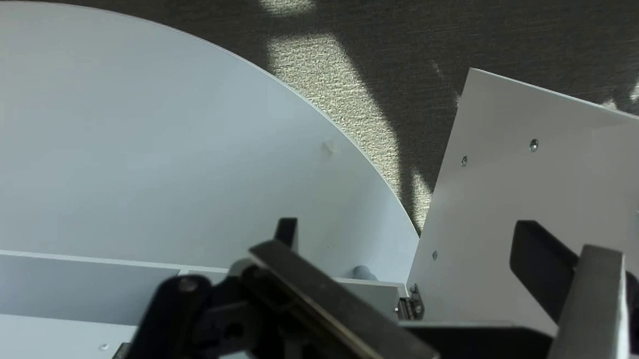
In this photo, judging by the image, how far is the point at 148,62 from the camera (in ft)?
1.515

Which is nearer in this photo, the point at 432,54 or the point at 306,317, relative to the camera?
the point at 306,317

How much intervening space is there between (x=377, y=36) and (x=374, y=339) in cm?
120.9

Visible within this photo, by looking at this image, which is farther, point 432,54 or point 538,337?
point 432,54

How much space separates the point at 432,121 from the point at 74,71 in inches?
40.84

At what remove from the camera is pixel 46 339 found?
33.8 centimetres

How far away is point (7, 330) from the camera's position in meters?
0.343

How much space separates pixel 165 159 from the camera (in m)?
0.497

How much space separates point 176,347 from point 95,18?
47.6 centimetres

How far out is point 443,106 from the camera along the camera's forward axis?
49.62 inches

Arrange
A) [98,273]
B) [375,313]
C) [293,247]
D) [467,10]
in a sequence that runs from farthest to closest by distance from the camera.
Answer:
[467,10]
[98,273]
[293,247]
[375,313]

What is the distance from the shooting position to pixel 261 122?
480mm

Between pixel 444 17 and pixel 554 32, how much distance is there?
333 mm

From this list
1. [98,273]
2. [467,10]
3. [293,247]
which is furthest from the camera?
[467,10]

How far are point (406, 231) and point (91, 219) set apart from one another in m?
0.407

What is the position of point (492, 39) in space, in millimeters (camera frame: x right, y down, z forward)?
(516, -419, 1183)

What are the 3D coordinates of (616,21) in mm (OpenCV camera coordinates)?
(876, -468, 1163)

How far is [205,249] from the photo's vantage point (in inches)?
21.01

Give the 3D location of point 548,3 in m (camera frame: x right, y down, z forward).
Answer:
(0.664, -0.510, 1.146)

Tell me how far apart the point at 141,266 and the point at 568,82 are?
130.2 centimetres

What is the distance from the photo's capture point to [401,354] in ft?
0.238

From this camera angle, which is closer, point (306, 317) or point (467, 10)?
point (306, 317)

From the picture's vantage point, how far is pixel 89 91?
47.3 cm
